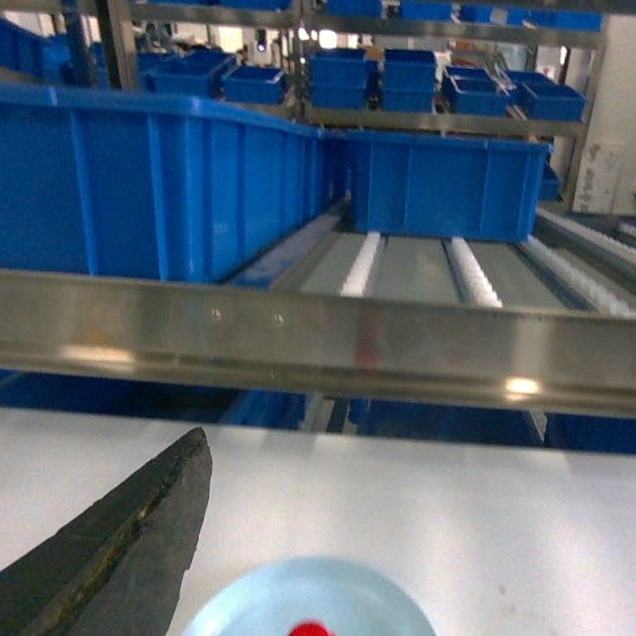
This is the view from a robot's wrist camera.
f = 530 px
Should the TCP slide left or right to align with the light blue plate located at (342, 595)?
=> left
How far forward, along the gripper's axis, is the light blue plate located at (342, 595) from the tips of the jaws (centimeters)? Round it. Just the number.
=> 17
